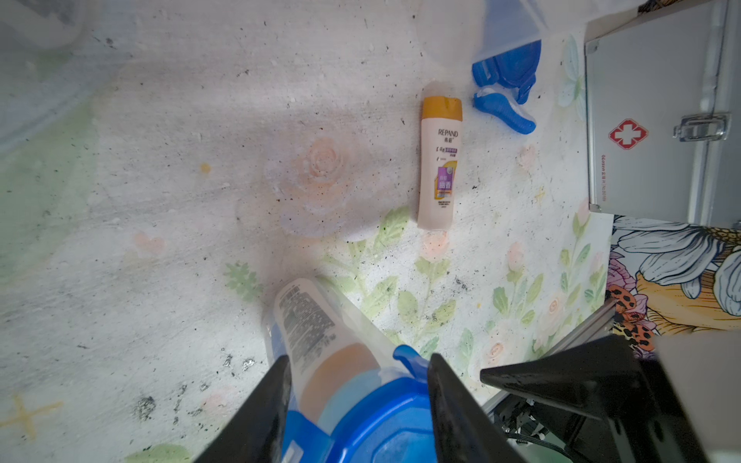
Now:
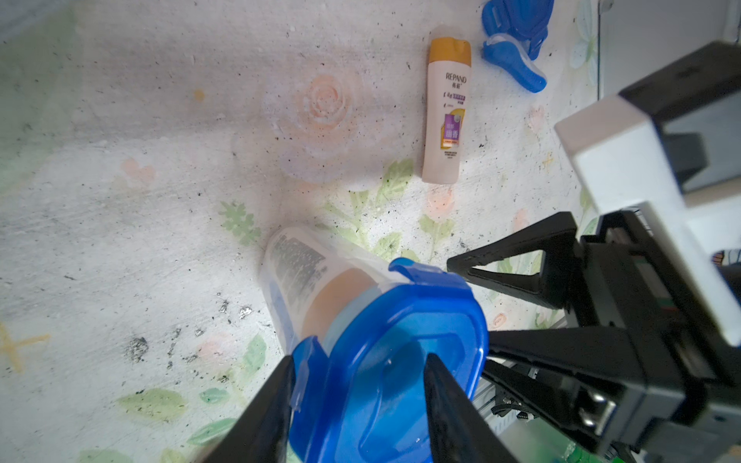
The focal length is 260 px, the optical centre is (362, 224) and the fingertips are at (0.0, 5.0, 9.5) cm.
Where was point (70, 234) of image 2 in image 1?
[84, 307]
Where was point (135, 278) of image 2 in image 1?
[144, 341]
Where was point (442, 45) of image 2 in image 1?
[434, 104]
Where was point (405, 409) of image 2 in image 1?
out of view
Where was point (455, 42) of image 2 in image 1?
[446, 100]
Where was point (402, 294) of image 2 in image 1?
[403, 388]
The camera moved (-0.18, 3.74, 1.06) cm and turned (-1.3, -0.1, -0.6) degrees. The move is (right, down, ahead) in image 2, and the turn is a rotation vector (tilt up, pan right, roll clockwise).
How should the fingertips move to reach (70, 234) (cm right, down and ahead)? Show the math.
Match in image 1: (84, 307)
Lens distortion: small, but non-square pixels can throw off triangulation
Depth by eye ≈ 15.4 cm
Right of the camera = (x - centre x) · depth / focal length = (70 - 362) · 15.4 / 260 = -17.3 cm
Down from the camera = (y - centre y) · depth / focal length = (234 - 224) · 15.4 / 260 = 0.6 cm
From the fingertips = (right, down, depth) - fingertips = (-17.3, 0.6, 15.4) - (0.0, 5.0, 9.5) = (-17.3, -4.4, 5.9) cm
Between the fingers? no
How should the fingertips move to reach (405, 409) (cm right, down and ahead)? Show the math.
Match in image 1: out of view, so can't triangulate
Depth by eye ≈ 10.3 cm
Right of the camera ≈ 1.7 cm
Down from the camera ≈ 6.9 cm
From the fingertips = (right, down, depth) - fingertips = (1.7, 6.9, 10.3) - (0.0, 5.0, 9.5) = (1.7, 1.9, 0.8) cm
Between the fingers? no
